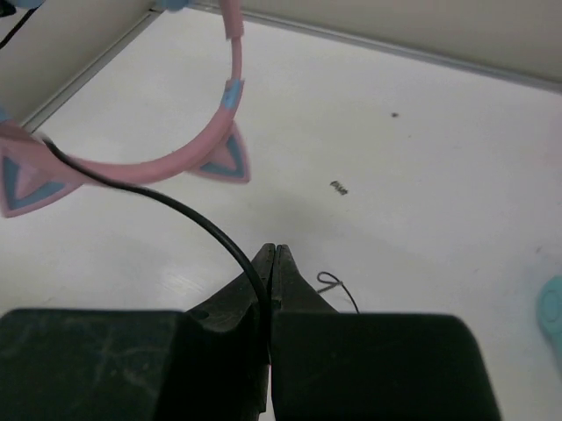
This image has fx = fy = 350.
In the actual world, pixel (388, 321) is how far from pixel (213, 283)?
430 mm.
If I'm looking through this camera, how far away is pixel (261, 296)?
88 mm.
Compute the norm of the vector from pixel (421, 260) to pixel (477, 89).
331 mm.
